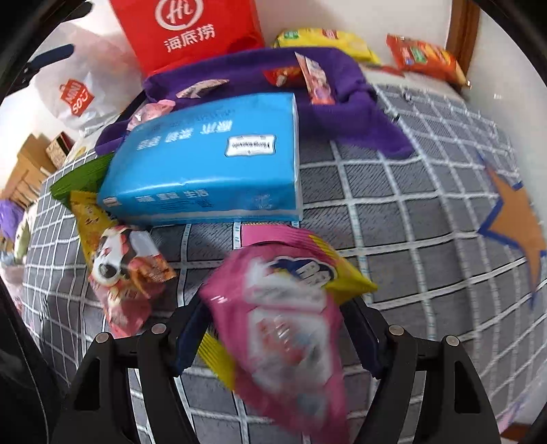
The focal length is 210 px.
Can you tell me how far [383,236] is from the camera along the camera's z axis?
0.135 metres

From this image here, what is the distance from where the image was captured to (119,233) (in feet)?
0.349

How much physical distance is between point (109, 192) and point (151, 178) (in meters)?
0.045

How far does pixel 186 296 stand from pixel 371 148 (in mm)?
195

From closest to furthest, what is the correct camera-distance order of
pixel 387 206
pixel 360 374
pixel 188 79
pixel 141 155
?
pixel 360 374, pixel 141 155, pixel 387 206, pixel 188 79

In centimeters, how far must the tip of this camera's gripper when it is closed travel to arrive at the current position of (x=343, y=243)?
5.3

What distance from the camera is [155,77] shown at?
0.256 m

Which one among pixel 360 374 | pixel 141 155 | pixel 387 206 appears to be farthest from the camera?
pixel 387 206

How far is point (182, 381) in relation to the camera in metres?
0.104

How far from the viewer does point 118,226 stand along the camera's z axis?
112mm

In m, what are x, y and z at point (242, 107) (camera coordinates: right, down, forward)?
(-0.024, -0.083, 0.121)

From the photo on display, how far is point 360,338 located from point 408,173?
147mm

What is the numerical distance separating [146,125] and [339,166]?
0.169 m

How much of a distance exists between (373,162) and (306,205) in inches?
2.92

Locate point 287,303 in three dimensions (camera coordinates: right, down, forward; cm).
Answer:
(0.3, 2.4, 6.8)

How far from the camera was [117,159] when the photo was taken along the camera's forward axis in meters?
0.125

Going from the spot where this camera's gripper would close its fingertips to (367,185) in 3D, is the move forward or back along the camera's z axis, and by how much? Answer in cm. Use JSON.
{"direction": "forward", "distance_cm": 2.4}

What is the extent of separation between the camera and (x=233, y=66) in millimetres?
257

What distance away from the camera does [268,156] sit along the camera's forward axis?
10.4cm

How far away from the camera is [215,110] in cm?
12.4

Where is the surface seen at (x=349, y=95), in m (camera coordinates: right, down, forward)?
(0.070, -0.134, 0.165)

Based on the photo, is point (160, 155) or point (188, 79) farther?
point (188, 79)

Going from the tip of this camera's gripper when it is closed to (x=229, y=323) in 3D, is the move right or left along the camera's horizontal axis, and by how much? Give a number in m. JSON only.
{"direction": "left", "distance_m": 0.018}

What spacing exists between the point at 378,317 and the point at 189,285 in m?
0.121

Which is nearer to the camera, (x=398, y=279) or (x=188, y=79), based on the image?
(x=398, y=279)

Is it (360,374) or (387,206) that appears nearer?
(360,374)

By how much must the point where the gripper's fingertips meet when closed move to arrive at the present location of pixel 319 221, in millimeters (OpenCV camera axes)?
(28, -45, 17)
